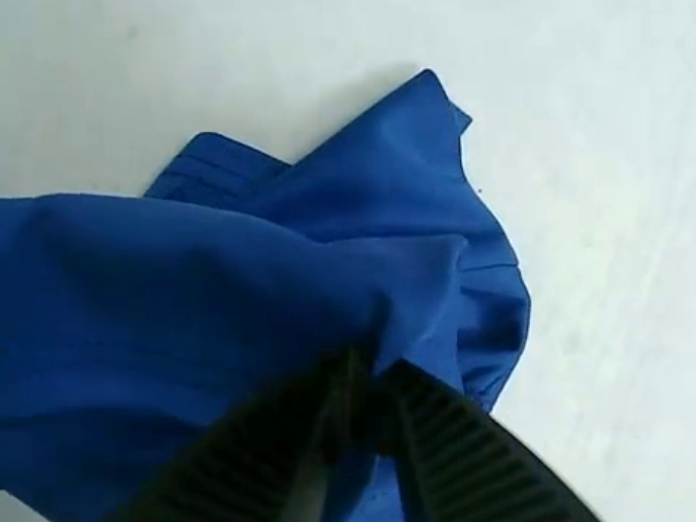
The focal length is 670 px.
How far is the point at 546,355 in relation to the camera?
0.714ft

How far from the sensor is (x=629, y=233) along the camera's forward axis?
22.1 centimetres

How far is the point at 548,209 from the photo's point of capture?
0.22 m

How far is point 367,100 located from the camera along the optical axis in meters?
0.22

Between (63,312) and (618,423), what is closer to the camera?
(63,312)

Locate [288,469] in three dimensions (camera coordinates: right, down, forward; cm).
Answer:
(-0.9, 3.1, 9.9)

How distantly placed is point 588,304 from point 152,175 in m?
0.15

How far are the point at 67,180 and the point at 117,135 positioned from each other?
2.0 cm

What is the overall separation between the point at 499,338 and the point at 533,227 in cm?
4.2

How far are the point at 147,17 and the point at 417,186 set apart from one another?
101 millimetres

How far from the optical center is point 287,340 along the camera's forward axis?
0.15 meters

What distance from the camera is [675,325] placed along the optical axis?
220 millimetres

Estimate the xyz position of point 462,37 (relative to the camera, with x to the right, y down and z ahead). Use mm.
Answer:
(38, -74, 221)

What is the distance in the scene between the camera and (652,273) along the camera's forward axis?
0.22 meters

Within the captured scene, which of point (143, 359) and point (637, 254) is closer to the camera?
point (143, 359)

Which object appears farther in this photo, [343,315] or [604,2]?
[604,2]

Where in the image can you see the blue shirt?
(180, 306)

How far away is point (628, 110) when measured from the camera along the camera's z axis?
0.730 ft
